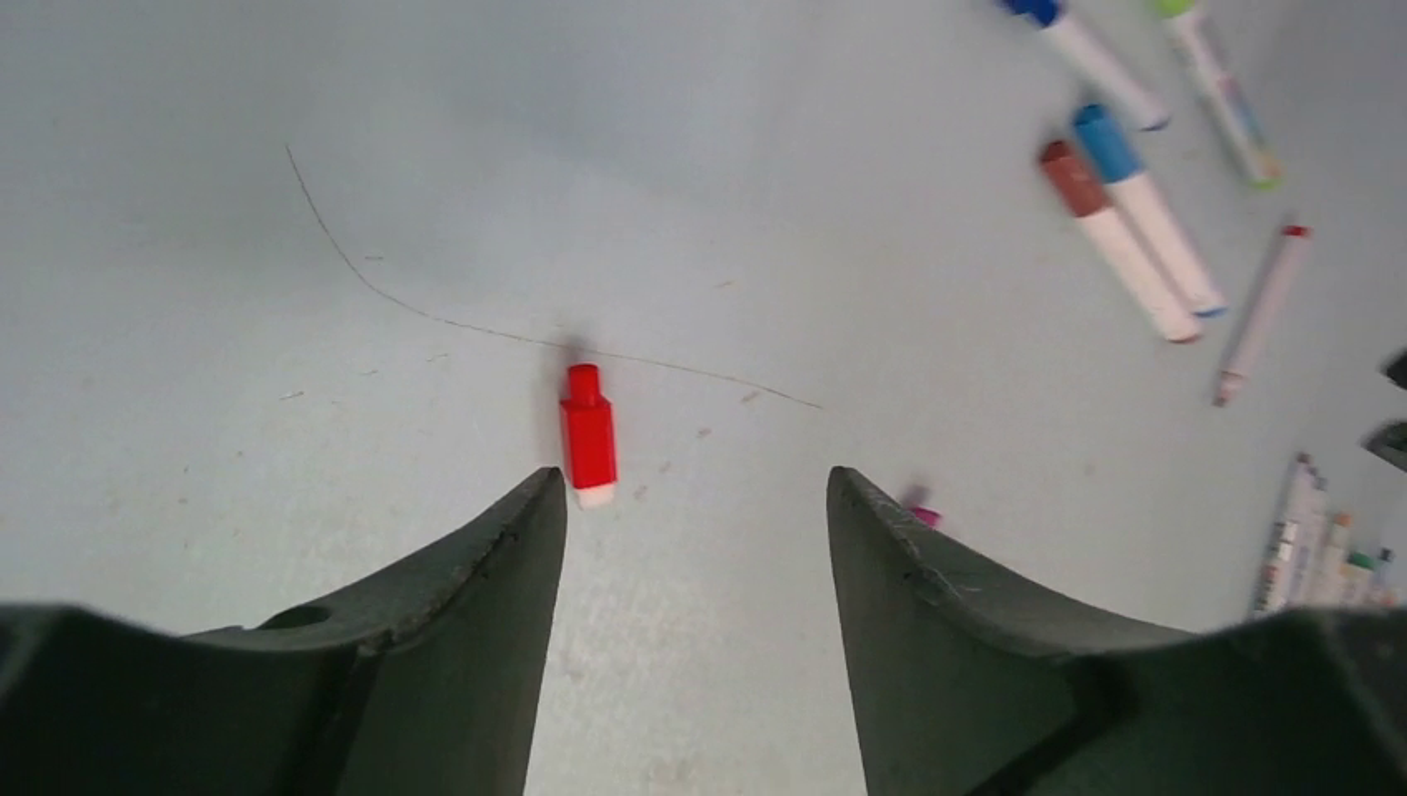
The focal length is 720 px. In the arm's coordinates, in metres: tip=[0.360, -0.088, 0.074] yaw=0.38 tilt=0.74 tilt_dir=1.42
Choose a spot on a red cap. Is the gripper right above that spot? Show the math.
Red cap: at (588, 430)
Where the gripper would land: (614, 416)
Offset right in the image ≈ -0.007 m
Offset up in the image ≈ -0.002 m
Image right, in the arm's axes = (cos(yaw), sin(yaw)) = (cos(0.38), sin(0.38)) = (0.929, 0.371)
Image up, in the arm's axes = (-sin(yaw), cos(yaw)) = (-0.371, 0.929)
Move = offset right × image right + offset up × image up = -0.007 × (0.929, 0.371) + (-0.002) × (-0.371, 0.929) = (-0.006, -0.004) m
Target = tip + move = (0.360, -0.088) + (-0.006, -0.004) = (0.354, -0.092) m
Length of the move = √((-0.006)² + (-0.004)²) = 0.007 m
Lined up (within 0.02 m)? 0.007 < 0.02, so yes
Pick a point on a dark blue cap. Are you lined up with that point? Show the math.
Dark blue cap: at (1097, 125)
Where the gripper would land: (614, 416)
Offset right in the image ≈ 0.181 m
Offset up in the image ≈ 0.085 m
Image right, in the arm's axes = (cos(yaw), sin(yaw)) = (cos(0.38), sin(0.38)) = (0.929, 0.371)
Image up, in the arm's axes = (-sin(yaw), cos(yaw)) = (-0.371, 0.929)
Move = offset right × image right + offset up × image up = 0.181 × (0.929, 0.371) + 0.085 × (-0.371, 0.929) = (0.137, 0.146) m
Target = tip + move = (0.360, -0.088) + (0.137, 0.146) = (0.497, 0.058) m
Length of the move = √(0.137² + 0.146²) = 0.200 m
Lined up (within 0.02 m)? 0.200 ≥ 0.02, so no
